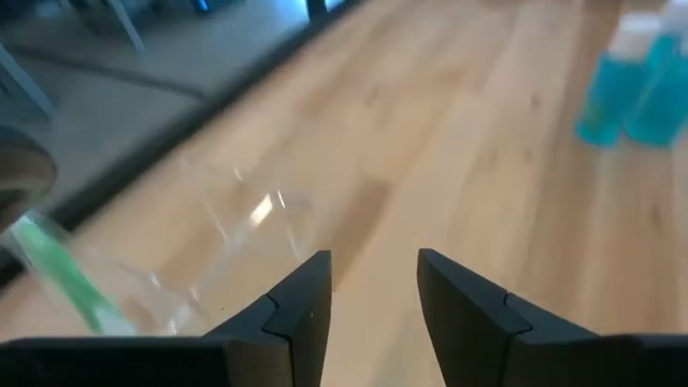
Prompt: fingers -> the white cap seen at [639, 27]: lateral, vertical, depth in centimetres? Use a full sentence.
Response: The fingertips will meet the white cap seen at [639, 27] after a gripper-frame move of 17.6 centimetres right, 8.2 centimetres up and 14.7 centimetres forward.

